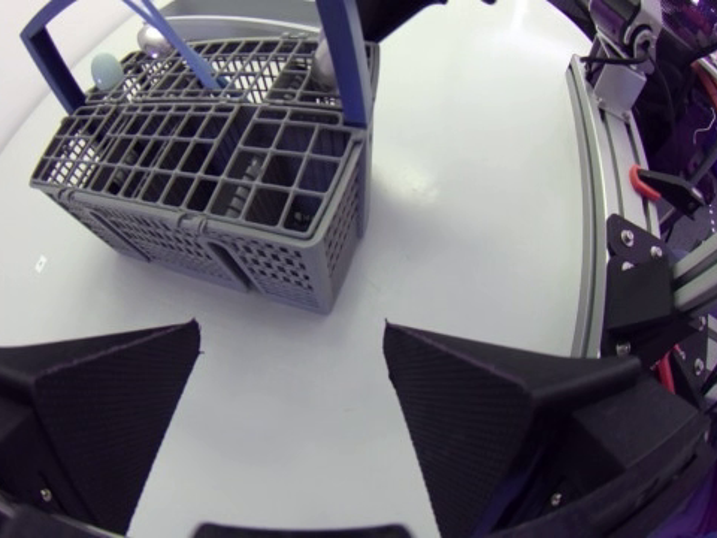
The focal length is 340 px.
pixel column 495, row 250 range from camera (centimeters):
25.8
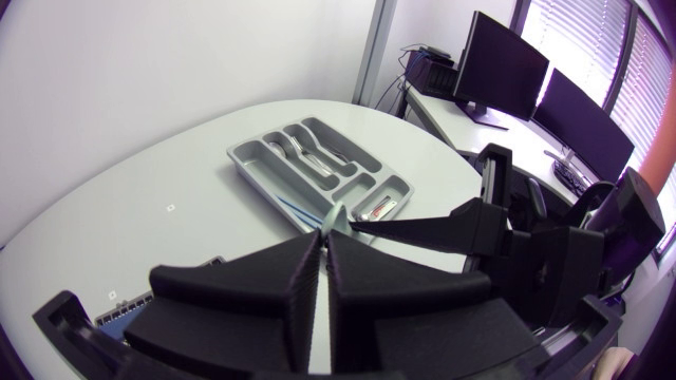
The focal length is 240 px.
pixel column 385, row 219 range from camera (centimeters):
46.4
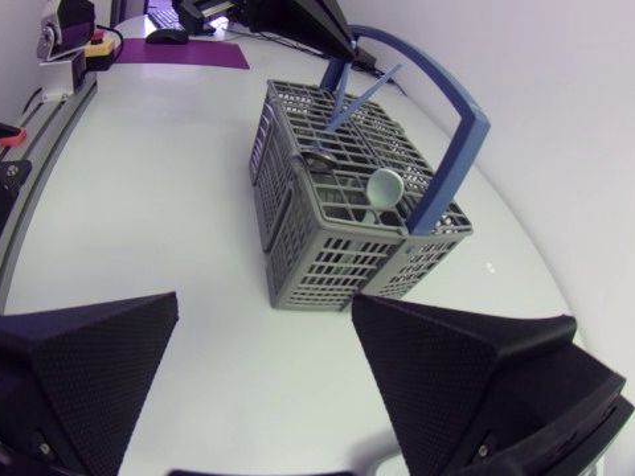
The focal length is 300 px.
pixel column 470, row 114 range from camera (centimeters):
14.7
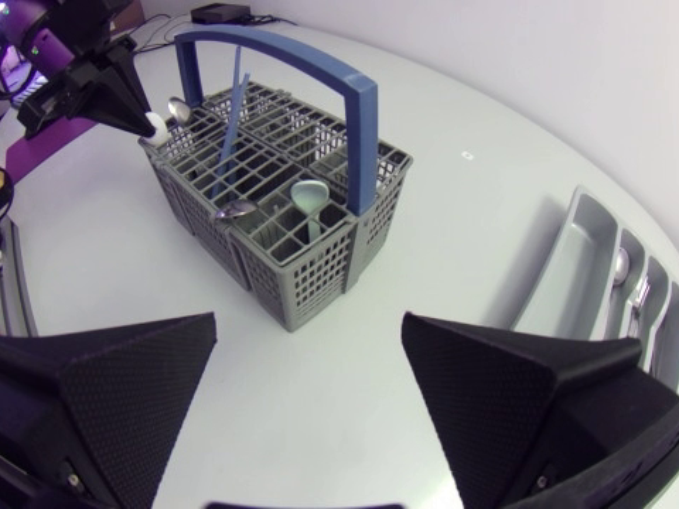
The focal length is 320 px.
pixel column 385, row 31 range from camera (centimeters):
65.8
